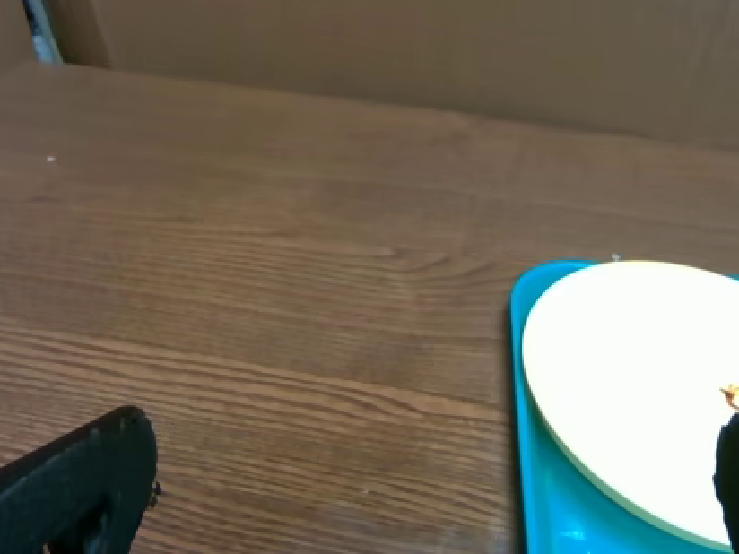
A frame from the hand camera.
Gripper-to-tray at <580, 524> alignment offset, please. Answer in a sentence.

Move the gripper 0.063 m to the right and 0.152 m down.

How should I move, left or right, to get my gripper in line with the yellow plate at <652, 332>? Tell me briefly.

Right!

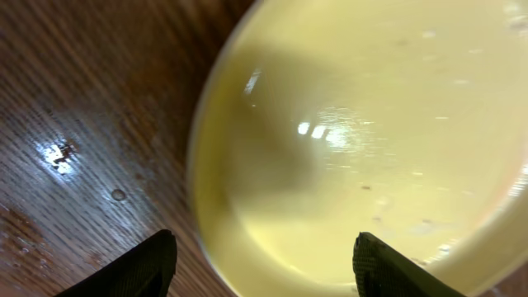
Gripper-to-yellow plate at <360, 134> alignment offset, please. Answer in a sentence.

Move the gripper 0.044 m to the right and 0.025 m up.

